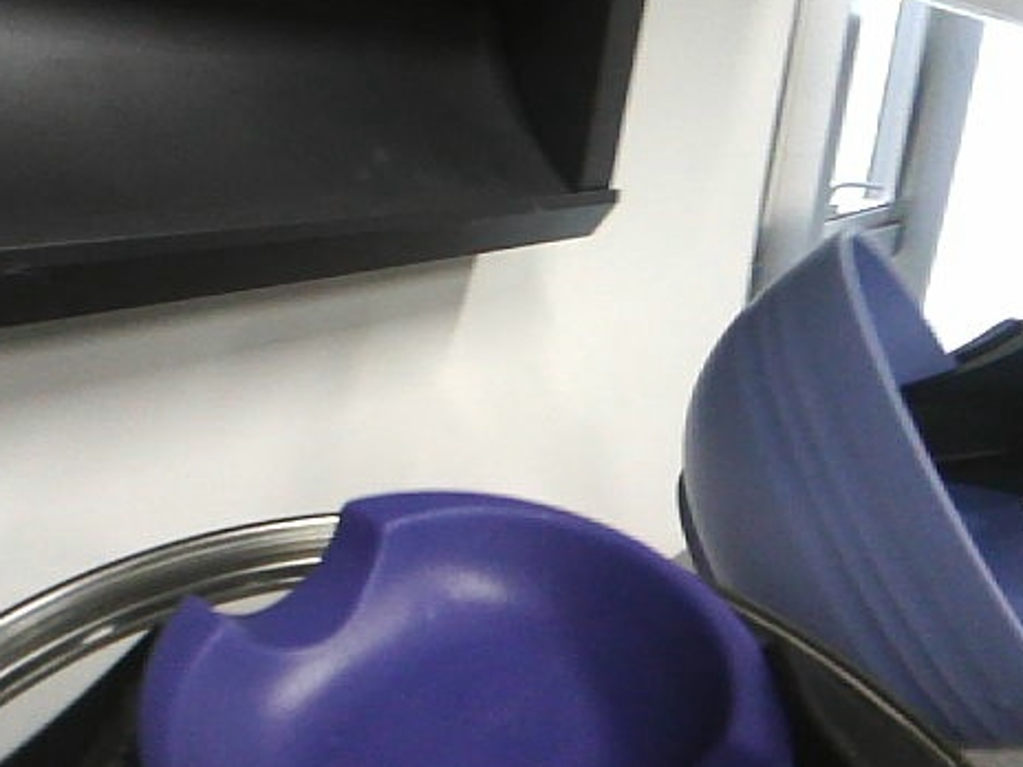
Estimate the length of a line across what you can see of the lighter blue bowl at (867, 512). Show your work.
Real size ≈ 11.8 cm
Opposite edges: (746, 311), (977, 748)
Size in pixels = √((977 − 746)² + (748 − 311)²) = 494 px
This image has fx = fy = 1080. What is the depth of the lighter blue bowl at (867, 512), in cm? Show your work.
Distance = focal length × real size / size in pixels = 1080 × 11.8 / 494 = 25.8 cm
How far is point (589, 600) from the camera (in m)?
0.107
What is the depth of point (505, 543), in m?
0.111
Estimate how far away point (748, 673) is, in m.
0.098
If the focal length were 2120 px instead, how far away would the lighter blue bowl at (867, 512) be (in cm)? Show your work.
Distance = focal length × real size / size in pixels = 2120 × 11.8 / 494 = 50.6 cm
